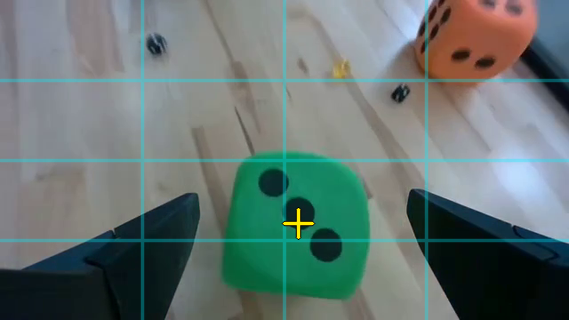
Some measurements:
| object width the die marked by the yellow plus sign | 0.076m |
